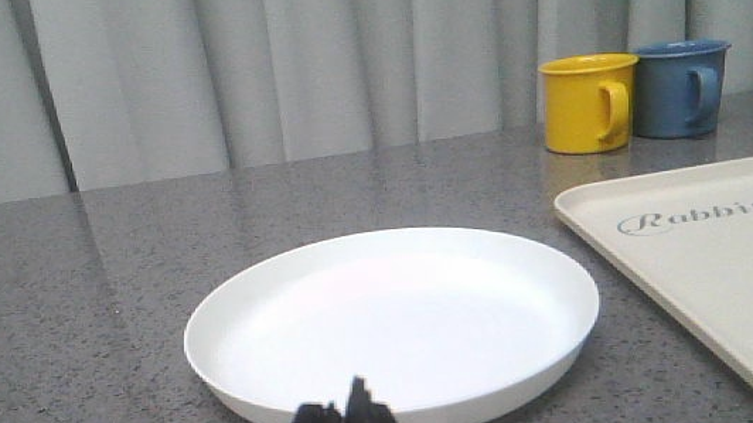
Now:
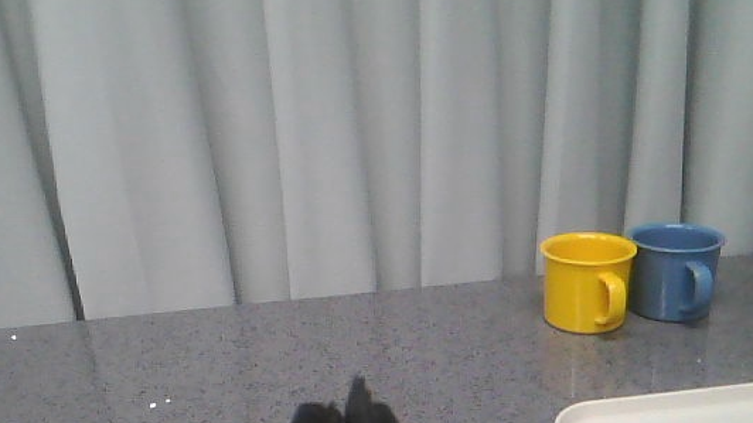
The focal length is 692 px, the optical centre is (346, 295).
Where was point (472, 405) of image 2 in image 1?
[470, 209]
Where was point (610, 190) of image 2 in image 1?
[610, 25]
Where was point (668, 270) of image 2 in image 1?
[672, 78]
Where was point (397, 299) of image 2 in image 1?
[394, 151]
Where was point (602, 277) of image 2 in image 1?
[603, 85]
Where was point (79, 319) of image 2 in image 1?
[73, 190]
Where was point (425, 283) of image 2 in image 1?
[423, 138]
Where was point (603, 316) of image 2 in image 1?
[605, 128]
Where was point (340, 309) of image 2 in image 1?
[336, 164]
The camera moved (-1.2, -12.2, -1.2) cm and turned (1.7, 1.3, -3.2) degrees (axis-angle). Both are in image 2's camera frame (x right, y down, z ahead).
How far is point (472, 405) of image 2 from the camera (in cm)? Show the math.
Same point in image 1: (470, 209)
Lens distortion: small
Without the rotation = (470, 209) rotated by (-1.7, -1.3, 3.2) degrees = (458, 237)
Shift in y = 237 - 405 = -168 px
Pixels from centre = 237 - 295 = -58 px
Depth = (focal length · move down - pixels from centre · move ahead) / shift = (692 · (-12.2) - (-58) · (-1.2)) / (-168) = (-8442.4 - 69.6) / (-168) = -8512 / (-168) = 50.7 cm
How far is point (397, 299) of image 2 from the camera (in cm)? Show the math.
Same point in image 1: (394, 151)
Lens distortion: small
Without the rotation = (394, 151) rotated by (-1.7, -1.3, 3.2) degrees = (385, 175)
Shift in y = 175 - 299 = -124 px
Pixels from centre = 175 - 295 = -120 px
Depth = (focal length · move down - pixels from centre · move ahead) / shift = (692 · (-12.2) - (-120) · (-1.2)) / (-124) = (-8442.4 - 144) / (-124) = -8586.4 / (-124) = 69.2 cm
